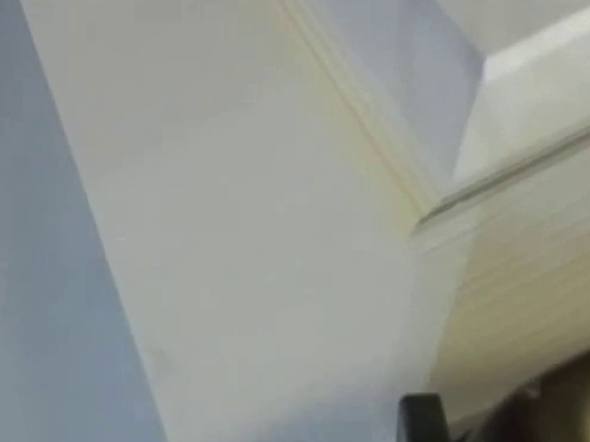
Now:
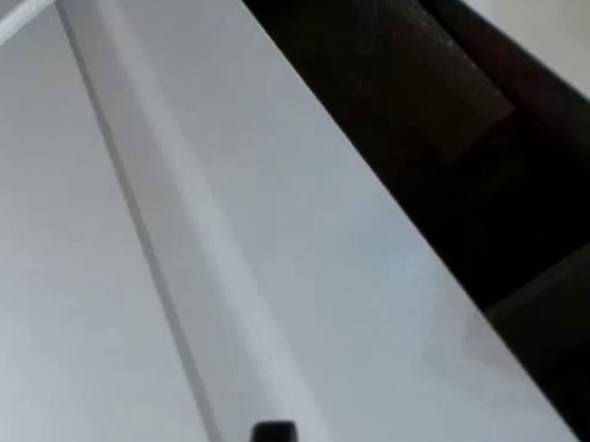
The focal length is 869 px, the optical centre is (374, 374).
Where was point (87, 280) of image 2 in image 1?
out of view
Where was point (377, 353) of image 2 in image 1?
[89, 421]
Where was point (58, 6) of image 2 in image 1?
out of view
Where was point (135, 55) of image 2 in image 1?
out of view
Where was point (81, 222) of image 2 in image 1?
out of view
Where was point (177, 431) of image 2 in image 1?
out of view
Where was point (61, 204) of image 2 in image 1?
out of view
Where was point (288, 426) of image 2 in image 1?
on the gripper
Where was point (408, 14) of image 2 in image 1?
out of view
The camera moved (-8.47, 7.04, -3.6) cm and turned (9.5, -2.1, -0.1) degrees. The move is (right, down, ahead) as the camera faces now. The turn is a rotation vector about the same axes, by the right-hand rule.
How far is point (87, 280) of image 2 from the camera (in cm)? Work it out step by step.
In image 1: out of view, so can't triangulate
Estimated depth ≈ 43.5 cm
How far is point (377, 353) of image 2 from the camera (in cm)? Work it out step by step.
In image 1: (89, 421)
Lens distortion: small
Corrected for the turn = (89, 421) rotated by (-9.5, 2.1, 0.1) degrees = (118, 566)
Disparity in x = 118 − 377 = -259 px
Pixels from centre = 118 − 374 = -256 px
Depth = (focal length × move right − pixels from centre × move ahead) / disparity = (869 × (-8.47) − (-256) × (-3.6)) / (-259) = (-7360.43 − 921.6) / (-259) = -8282.03 / (-259) = 32.0 cm
